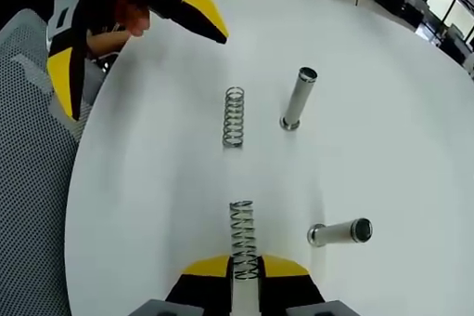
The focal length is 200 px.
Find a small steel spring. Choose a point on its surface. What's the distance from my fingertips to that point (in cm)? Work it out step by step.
Where the fingertips would meet: pixel (245, 260), depth ≈ 12.5 cm
Small steel spring: pixel (240, 211), depth ≈ 13.5 cm
Forward = object depth − fingertip depth = 13.5 − 12.5 = 1.0 cm
Right of the fingertips ≈ -0.3 cm
Down from the fingertips ≈ -3.3 cm
Distance = √(forward² + right² + down²) = √(1.0² + (-0.3)² + (-3.3)²) = 3.5 cm
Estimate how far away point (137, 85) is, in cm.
18.1
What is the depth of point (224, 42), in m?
0.117
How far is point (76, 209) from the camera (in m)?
0.132
